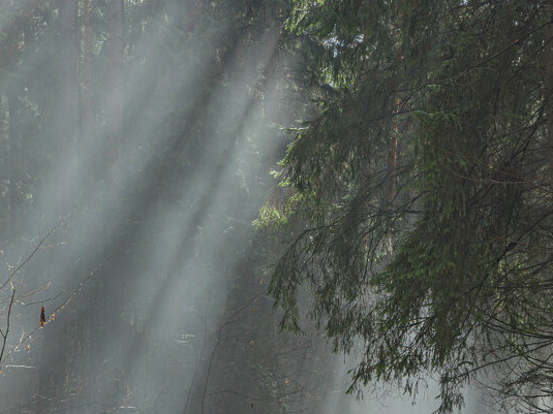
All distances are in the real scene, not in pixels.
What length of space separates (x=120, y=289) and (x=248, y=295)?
426 cm

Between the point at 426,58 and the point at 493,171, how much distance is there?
252 centimetres

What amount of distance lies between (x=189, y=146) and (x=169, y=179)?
1143 mm

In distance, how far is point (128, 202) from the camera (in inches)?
847

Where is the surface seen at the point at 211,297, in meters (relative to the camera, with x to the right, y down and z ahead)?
(-1.85, 2.57, 23.29)

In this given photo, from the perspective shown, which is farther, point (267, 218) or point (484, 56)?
point (267, 218)

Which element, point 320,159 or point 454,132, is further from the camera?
point 320,159

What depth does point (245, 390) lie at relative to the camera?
23985 mm

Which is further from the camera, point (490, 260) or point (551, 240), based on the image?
point (551, 240)

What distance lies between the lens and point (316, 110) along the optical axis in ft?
83.5

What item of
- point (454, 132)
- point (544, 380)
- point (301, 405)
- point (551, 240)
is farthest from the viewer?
point (301, 405)

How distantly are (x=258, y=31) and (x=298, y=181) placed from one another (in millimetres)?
9212

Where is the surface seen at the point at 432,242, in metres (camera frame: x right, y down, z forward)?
(2.08, 0.49, 11.52)

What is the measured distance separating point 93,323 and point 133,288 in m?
1.45

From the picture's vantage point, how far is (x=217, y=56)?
23404 mm

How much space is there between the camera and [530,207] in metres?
12.5

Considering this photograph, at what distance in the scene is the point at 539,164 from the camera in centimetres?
1491

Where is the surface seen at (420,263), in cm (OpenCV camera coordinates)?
(196, 80, 1170)

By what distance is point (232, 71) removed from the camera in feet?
76.4

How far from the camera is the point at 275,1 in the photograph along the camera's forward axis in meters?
22.4

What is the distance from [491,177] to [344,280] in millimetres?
3731

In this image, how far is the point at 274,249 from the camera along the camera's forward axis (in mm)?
23861

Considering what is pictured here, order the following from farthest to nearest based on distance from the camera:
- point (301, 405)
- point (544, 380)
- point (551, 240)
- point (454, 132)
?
point (301, 405) > point (544, 380) > point (551, 240) > point (454, 132)
